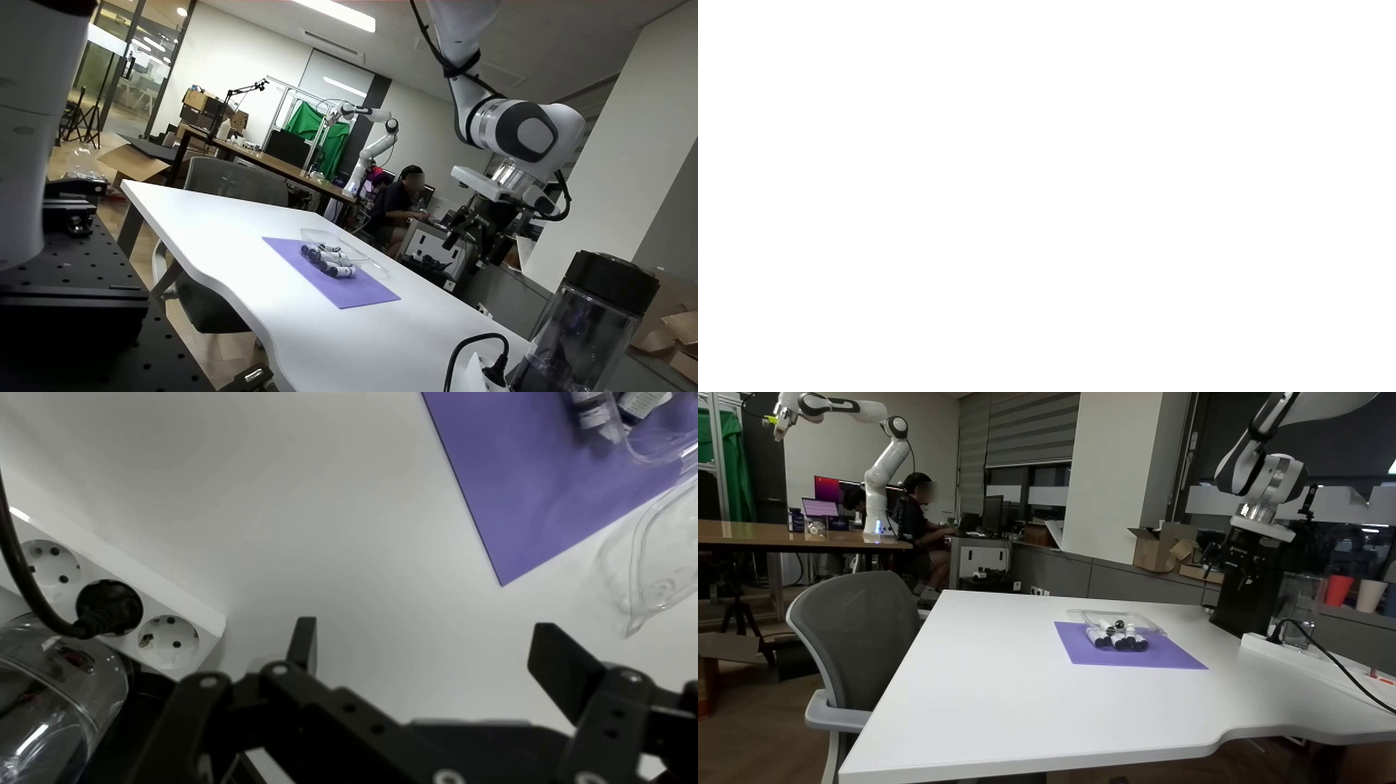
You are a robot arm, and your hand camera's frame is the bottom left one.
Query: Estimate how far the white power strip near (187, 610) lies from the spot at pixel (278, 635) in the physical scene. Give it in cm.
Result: Roughly 7.8 cm in a straight line.
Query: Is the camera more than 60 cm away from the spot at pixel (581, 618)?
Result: no
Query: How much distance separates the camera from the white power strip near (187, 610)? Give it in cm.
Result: Looks like 28.5 cm.
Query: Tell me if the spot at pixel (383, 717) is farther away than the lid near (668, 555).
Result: no
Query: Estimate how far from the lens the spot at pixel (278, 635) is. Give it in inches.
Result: I'd estimate 13.1 in.
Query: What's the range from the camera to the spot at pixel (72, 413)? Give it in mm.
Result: 263 mm.
